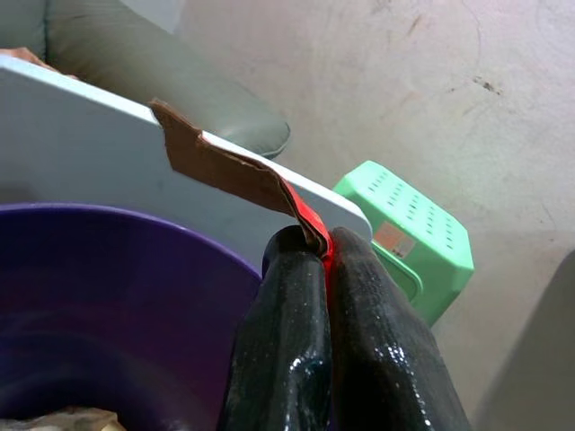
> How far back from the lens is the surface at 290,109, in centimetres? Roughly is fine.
Maybe 101cm.
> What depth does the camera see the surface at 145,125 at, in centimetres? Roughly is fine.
It's 27cm away.
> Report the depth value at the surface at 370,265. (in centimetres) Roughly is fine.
7cm, roughly.
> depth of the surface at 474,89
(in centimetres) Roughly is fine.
78cm or so.
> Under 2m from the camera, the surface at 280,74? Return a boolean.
True
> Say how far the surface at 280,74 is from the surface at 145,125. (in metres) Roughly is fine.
About 0.82m apart.
